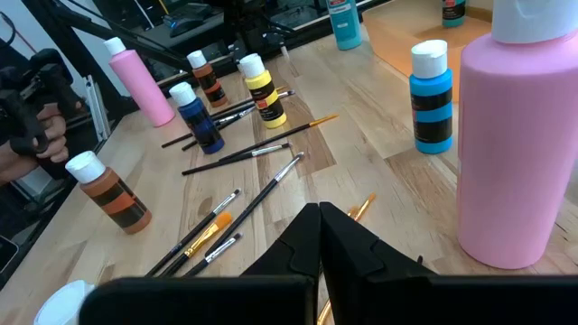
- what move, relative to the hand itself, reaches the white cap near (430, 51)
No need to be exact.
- 4 in to the right; 2 in up; 6 in forward.
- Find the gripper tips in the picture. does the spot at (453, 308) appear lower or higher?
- Lower.
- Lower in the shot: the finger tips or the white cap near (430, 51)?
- The finger tips.
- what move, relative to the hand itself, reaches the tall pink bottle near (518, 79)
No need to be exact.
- 3 in to the right; 2 in up; 1 in forward.
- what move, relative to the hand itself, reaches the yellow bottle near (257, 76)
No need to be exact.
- 2 in to the left; 1 in up; 11 in forward.
